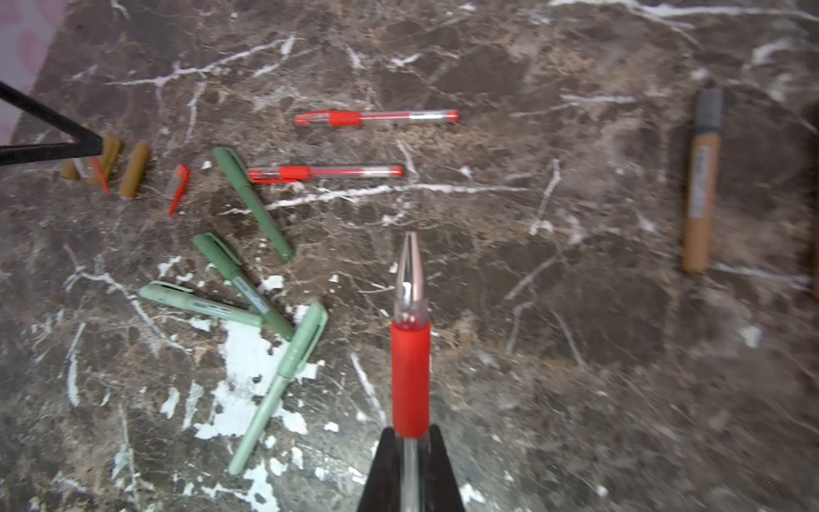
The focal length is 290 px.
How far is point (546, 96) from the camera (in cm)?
21.9
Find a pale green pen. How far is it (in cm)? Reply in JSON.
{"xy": [311, 327], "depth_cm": 22.1}
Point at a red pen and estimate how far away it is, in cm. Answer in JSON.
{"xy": [322, 118], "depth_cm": 26.0}
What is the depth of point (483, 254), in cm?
21.0
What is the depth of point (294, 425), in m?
0.222
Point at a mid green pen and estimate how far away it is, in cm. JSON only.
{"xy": [211, 246], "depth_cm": 26.2}
